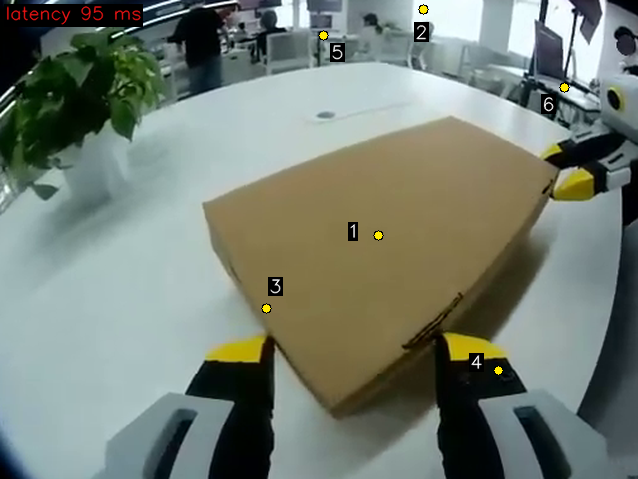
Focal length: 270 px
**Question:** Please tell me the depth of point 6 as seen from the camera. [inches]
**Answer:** 23.8

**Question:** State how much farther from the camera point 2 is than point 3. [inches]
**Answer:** 135.9

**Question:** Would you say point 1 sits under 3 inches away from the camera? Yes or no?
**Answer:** No.

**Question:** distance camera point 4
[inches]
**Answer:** 2.8

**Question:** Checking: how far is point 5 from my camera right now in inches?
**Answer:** 124.2

